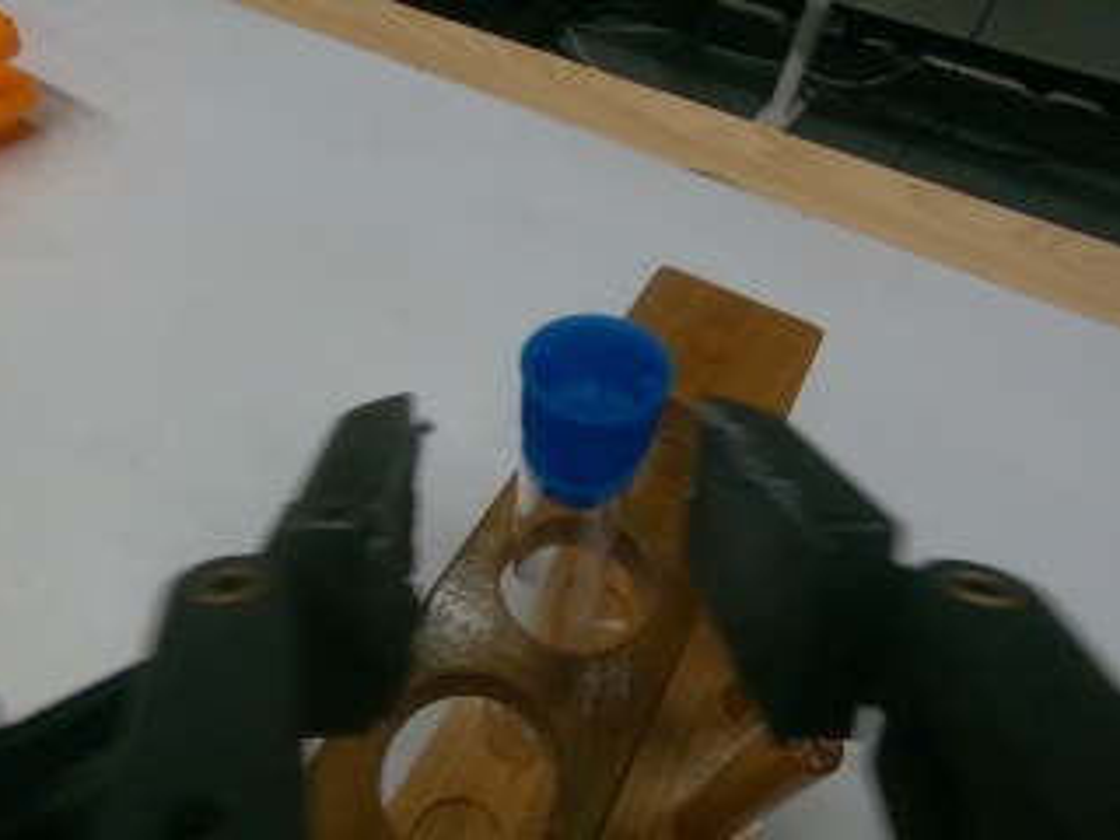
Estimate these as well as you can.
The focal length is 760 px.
Query: I'm curious how wide the blue cap seen at (596, 362) is.
Result: Just about 0.5 inches.
Query: Estimate the camera's range to the blue cap seen at (596, 362).
Result: Roughly 2.8 inches from the viewpoint.
